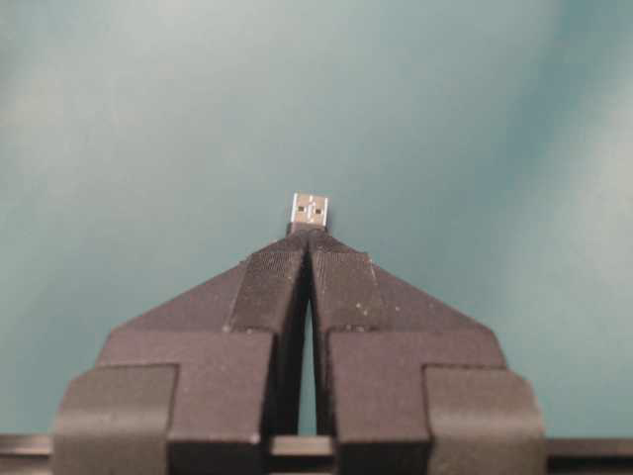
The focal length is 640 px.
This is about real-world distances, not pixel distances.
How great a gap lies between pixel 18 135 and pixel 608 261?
0.703ft

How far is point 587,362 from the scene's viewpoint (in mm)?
208

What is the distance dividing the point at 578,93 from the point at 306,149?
0.125m

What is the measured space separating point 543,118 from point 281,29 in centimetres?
11.5

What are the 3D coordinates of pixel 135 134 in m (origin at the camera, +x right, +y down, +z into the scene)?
(-0.063, -0.040, 0.231)

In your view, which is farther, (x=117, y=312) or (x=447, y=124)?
(x=447, y=124)

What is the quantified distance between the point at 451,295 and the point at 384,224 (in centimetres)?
3.4

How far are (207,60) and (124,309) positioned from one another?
0.368ft

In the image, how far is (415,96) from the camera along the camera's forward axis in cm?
26.0

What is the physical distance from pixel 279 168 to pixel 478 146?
79mm

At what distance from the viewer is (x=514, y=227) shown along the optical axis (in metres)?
0.231

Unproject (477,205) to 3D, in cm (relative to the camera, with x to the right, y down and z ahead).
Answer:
(6.0, -1.5, 23.4)

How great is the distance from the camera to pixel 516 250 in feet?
0.742

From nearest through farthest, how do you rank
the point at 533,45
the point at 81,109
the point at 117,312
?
1. the point at 117,312
2. the point at 81,109
3. the point at 533,45

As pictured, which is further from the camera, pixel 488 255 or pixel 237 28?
pixel 237 28

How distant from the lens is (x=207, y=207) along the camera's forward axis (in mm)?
217

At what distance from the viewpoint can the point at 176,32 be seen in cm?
26.1

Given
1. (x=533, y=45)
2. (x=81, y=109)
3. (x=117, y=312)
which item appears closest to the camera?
(x=117, y=312)

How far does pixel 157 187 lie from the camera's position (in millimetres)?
219

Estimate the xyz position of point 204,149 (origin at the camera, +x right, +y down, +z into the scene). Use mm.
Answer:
(-39, -34, 231)

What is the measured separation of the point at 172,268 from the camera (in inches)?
7.99

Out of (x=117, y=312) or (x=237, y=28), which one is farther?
(x=237, y=28)

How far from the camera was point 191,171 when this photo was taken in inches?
8.85
